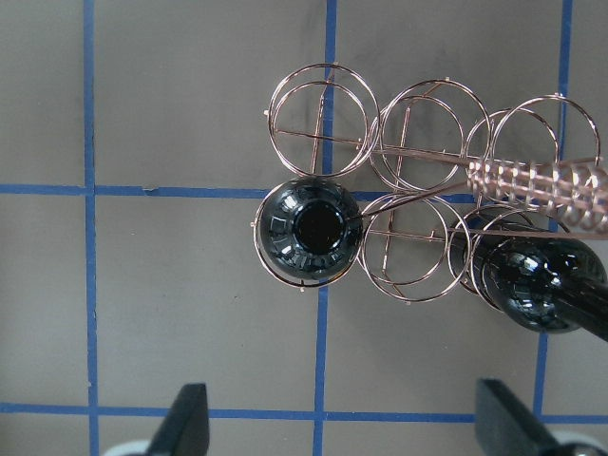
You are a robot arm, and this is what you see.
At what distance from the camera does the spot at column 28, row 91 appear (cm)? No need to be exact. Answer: That's 44 centimeters.
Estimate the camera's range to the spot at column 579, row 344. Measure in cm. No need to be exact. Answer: Roughly 47 centimeters from the viewpoint.
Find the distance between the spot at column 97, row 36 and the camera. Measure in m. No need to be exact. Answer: Maybe 0.44 meters.
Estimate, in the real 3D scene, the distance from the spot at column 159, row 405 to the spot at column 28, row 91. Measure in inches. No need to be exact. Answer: 14 inches
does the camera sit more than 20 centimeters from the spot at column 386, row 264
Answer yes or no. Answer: Yes.
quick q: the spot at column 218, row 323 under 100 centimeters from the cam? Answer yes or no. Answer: Yes.
